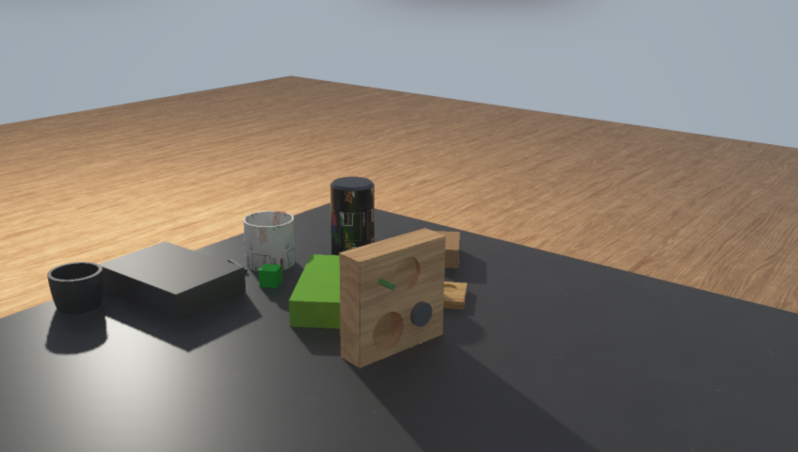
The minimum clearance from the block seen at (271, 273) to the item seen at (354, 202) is 4 inches.
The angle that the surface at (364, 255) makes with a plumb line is 88°.
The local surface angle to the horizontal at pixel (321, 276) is 0°.
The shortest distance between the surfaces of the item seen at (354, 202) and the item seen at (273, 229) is 2 inches.
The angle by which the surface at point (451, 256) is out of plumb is 0°.
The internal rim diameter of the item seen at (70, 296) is 2 inches.
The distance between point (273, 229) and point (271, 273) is 3 inches.
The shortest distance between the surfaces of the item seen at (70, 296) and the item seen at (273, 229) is 8 inches.
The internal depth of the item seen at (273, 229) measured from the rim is 3 inches.
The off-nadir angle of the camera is 71°.
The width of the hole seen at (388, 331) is 2 inches.
